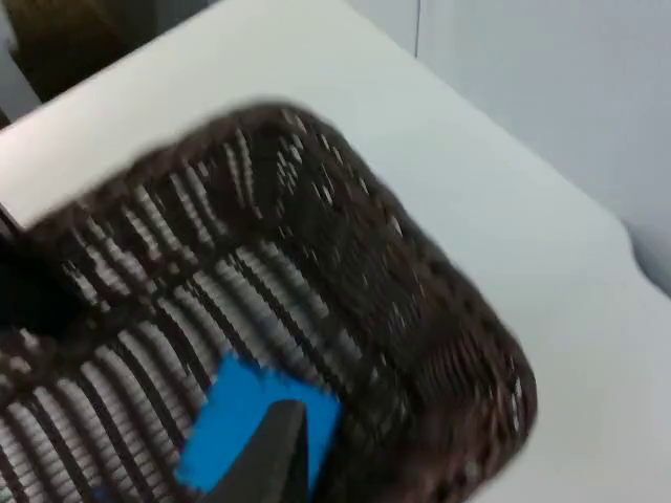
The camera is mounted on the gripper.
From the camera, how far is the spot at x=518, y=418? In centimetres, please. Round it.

approximately 34 cm

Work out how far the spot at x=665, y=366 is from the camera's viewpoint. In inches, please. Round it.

approximately 20 in

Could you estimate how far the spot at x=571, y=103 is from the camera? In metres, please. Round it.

approximately 0.54 m

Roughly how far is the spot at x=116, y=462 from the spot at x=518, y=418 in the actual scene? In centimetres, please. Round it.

approximately 31 cm

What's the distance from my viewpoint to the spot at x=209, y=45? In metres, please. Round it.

approximately 0.70 m

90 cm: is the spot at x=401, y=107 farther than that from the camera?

nope

